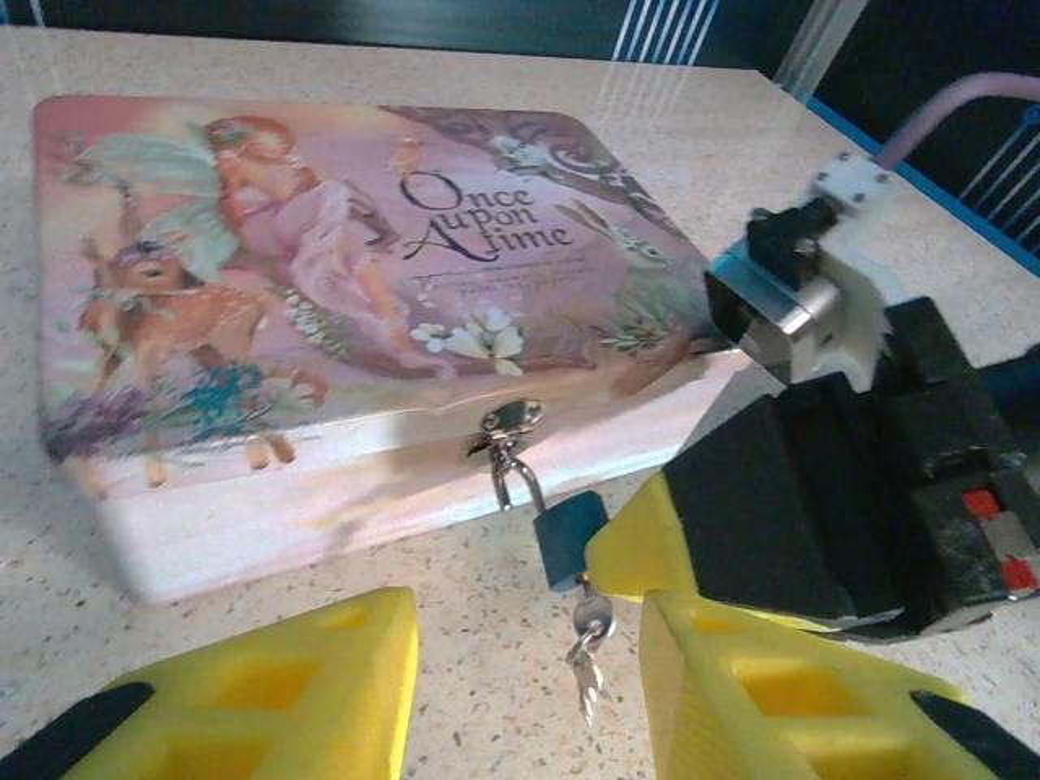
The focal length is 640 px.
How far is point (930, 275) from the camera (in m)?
0.522
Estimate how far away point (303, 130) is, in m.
0.263
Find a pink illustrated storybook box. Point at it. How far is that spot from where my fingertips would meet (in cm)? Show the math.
Where the fingertips would meet: pixel (528, 621), depth ≈ 9.3 cm
Pink illustrated storybook box: pixel (298, 296), depth ≈ 20.0 cm
Forward = object depth - fingertip depth = 20.0 - 9.3 = 10.7 cm
Right of the fingertips ≈ -7.1 cm
Down from the fingertips ≈ -6.4 cm
Straight-line distance = √(forward² + right² + down²) = √(10.7² + (-7.1)² + (-6.4)²) = 14.3 cm
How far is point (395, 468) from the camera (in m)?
0.203
